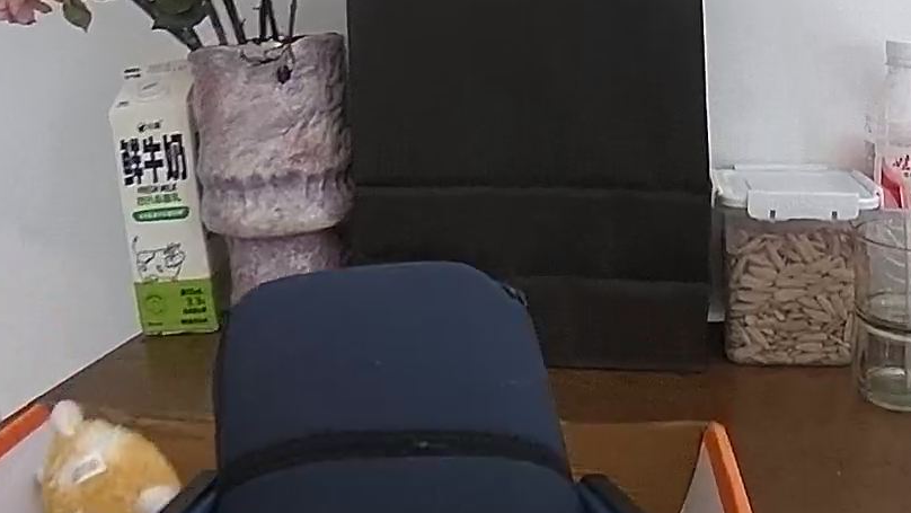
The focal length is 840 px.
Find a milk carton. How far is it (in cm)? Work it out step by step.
Pixel: (150, 120)
Edge pixels: (146, 66), (178, 332)
Span in pixels = sqrt((178 - 146)^2 + (332 - 66)^2) = 268 px
Physical span ≈ 23.4 cm
Distance from the camera = focal length * physical span / span in pixels = 840 * 23.4 / 268 = 73.3 cm
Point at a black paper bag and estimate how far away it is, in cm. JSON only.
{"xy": [525, 47], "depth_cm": 54.8}
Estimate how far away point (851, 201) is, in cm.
49.8
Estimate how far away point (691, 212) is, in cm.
53.1
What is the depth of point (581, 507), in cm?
11.8
